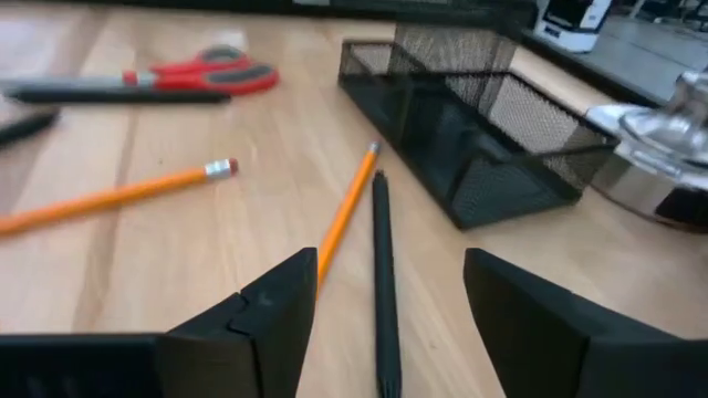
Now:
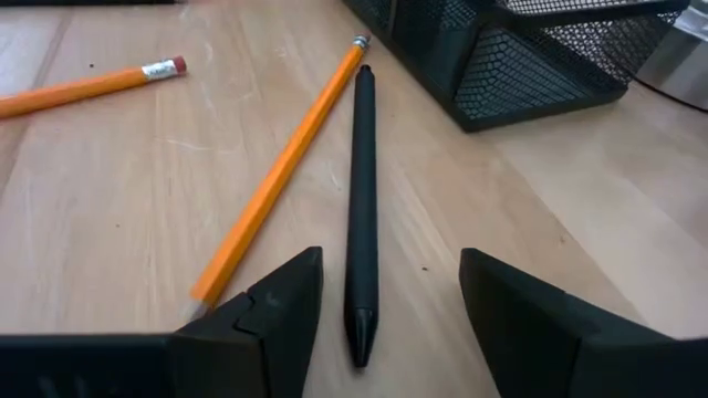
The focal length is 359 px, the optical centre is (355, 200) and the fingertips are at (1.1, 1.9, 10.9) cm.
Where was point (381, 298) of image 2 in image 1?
[403, 371]
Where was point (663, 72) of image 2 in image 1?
[609, 183]
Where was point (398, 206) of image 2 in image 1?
[411, 295]
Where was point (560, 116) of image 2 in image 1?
[532, 216]
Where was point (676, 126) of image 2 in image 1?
[618, 225]
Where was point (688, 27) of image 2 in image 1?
[623, 153]
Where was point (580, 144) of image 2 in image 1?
[547, 239]
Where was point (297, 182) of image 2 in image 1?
[332, 272]
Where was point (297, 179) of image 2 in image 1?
[332, 269]
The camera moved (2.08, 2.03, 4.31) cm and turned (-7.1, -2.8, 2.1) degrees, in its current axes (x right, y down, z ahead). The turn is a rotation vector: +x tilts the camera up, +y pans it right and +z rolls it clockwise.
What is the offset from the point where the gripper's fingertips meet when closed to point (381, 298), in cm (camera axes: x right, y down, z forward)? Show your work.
In image 1: (403, 371)
Lens distortion: small
Without the rotation = (403, 371) rotated by (7.1, 2.8, -2.1) degrees = (423, 318)
Disparity in x = 423 − 381 = 42 px
Pixels from centre = 423 − 355 = 68 px
Depth = (focal length × move right − pixels from centre × move ahead) / disparity = (359 × 2.08 − 68 × 4.31) / 42 = (746.72 − 293.08) / 42 = 453.64 / 42 = 10.8 cm
Right of the camera = (x − centre x) × depth / focal length = (381 − 355) × 10.8 / 359 = 0.8 cm
Down from the camera = (y − centre y) × depth / focal length = (298 − 200) × 10.8 / 359 = 2.9 cm
From the fingertips = (right, down, depth) − fingertips = (0.8, 2.9, 10.8) − (1.1, 1.9, 10.9) = (-0.3, 1.0, -0.1) cm
Is that point where the fingertips would close? maybe
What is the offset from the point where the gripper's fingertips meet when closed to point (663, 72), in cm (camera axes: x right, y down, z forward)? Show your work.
In image 1: (609, 183)
Lens distortion: small
Without the rotation = (609, 183) rotated by (7.1, 2.8, -2.1) degrees = (639, 126)
Disparity in y = 126 − 72 = 54 px
Pixels from centre = 126 − 200 = -74 px
Depth = (focal length × move down − pixels from centre × move ahead) / disparity = (359 × 2.03 − (-74) × 4.31) / 54 = (728.77 − (-318.94)) / 54 = 1047.71 / 54 = 19.4 cm
Right of the camera ≈ 16.9 cm
Down from the camera ≈ -7.0 cm
From the fingertips = (right, down, depth) − fingertips = (16.9, -7.0, 19.4) − (1.1, 1.9, 10.9) = (15.8, -8.9, 8.5) cm
Is that point where the fingertips would close? no
